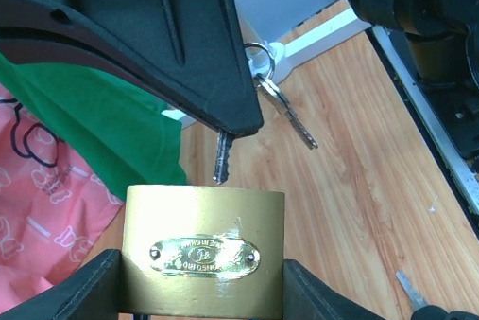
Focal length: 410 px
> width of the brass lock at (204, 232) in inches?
2.2 inches
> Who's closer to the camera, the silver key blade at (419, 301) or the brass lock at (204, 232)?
the brass lock
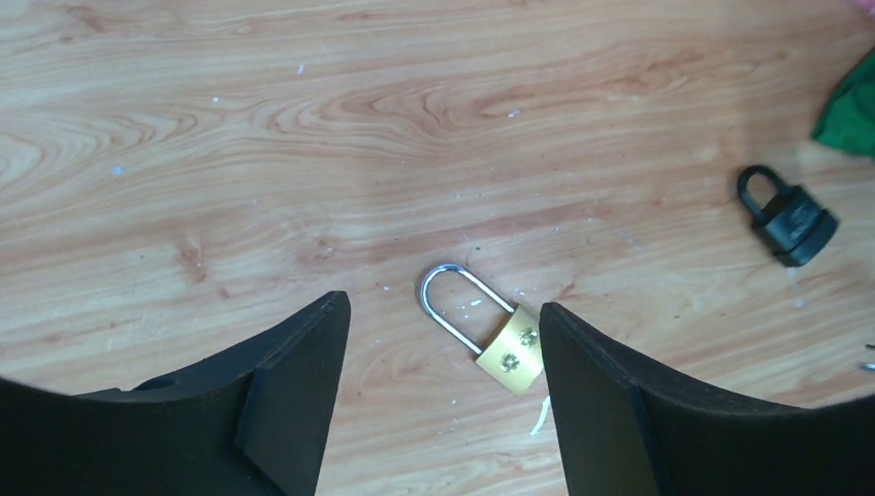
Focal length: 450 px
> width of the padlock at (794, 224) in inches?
2.1 inches
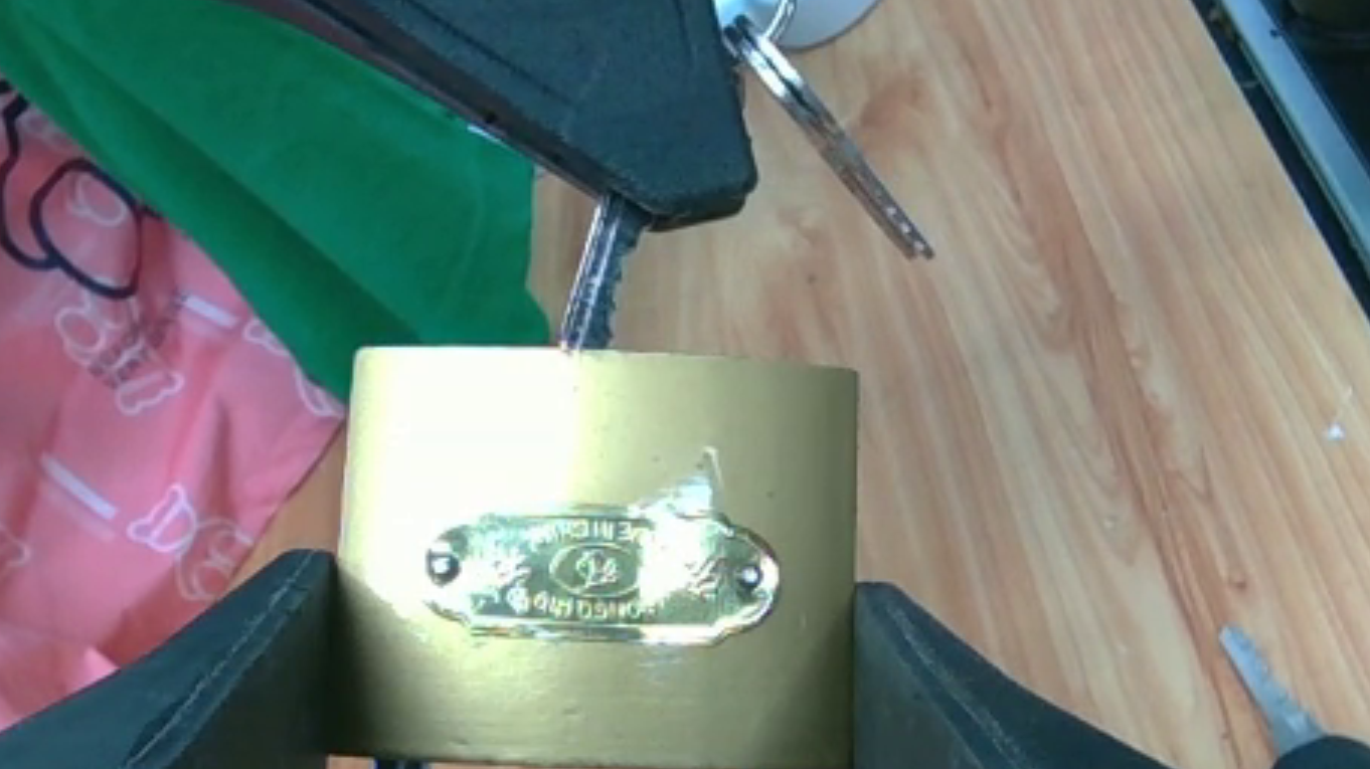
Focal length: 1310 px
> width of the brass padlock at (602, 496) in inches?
2.2 inches
